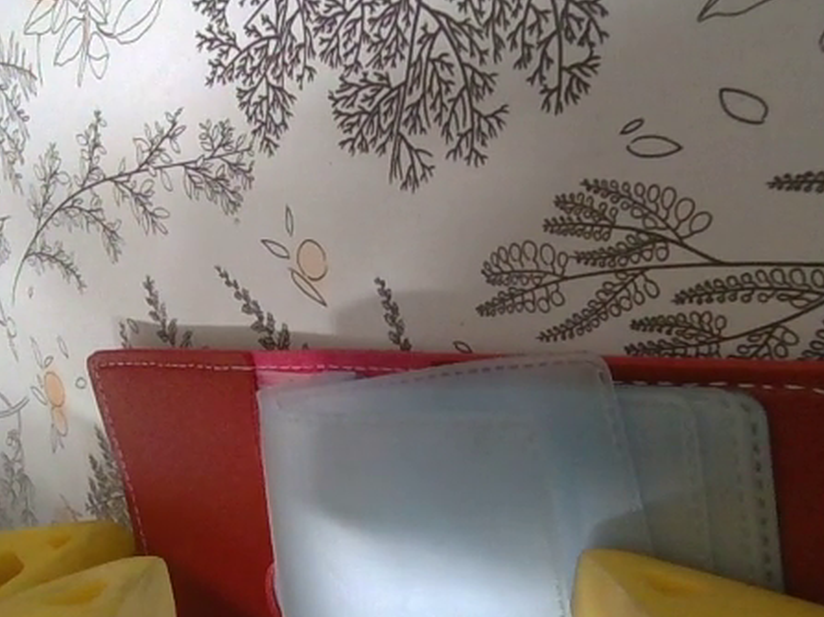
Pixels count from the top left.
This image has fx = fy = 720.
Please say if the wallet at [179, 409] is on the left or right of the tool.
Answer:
left
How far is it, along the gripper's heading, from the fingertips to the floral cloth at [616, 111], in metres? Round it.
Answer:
around 0.02 m
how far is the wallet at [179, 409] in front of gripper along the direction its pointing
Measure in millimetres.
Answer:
around 61 mm
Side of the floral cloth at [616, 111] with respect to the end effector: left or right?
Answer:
right
